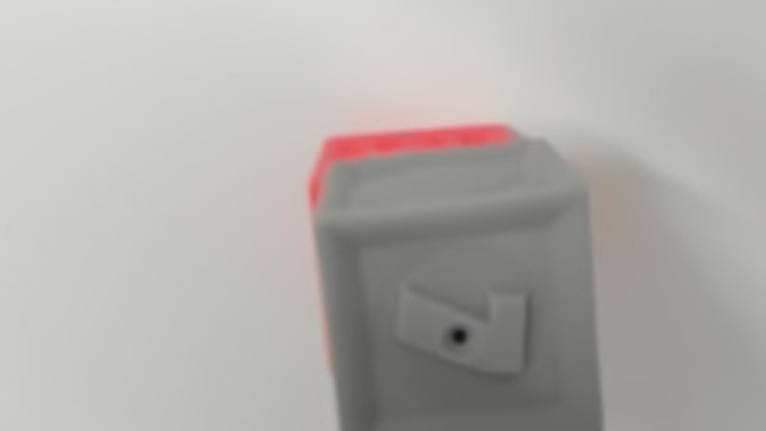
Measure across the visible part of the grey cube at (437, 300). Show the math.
Real size ≈ 5.3 cm
Edges: (326, 312), (593, 284)
Size in pixels = sqrt((593 - 326)^2 + (312 - 284)^2) = 268 px
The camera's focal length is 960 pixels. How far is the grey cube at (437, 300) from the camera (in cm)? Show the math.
Distance from the camera = focal length * real size / size in pixels = 960 * 5.3 / 268 = 19.0 cm
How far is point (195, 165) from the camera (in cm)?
29.0
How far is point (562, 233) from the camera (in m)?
0.186
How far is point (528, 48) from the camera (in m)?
0.279
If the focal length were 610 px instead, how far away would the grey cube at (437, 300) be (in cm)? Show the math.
Distance from the camera = focal length * real size / size in pixels = 610 * 5.3 / 268 = 12.1 cm
